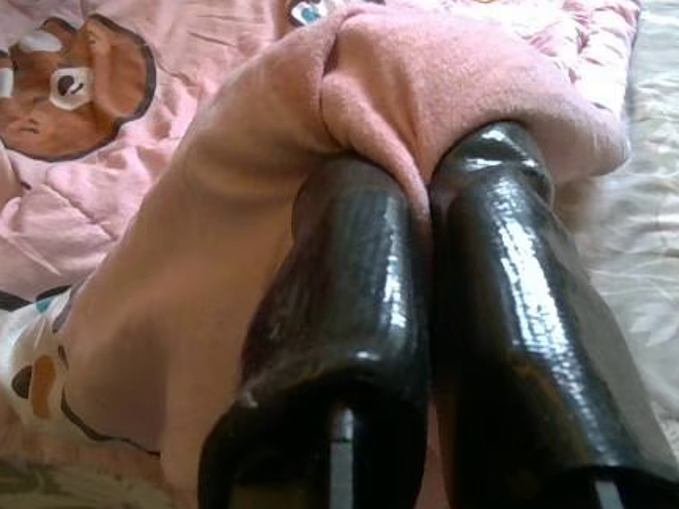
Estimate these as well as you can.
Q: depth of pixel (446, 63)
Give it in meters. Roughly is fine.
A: 0.08 m
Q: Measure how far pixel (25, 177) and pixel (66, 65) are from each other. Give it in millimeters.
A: 168 mm
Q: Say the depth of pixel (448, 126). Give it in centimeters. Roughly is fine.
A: 8 cm
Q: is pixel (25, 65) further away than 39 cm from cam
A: Yes
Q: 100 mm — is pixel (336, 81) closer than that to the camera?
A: Yes
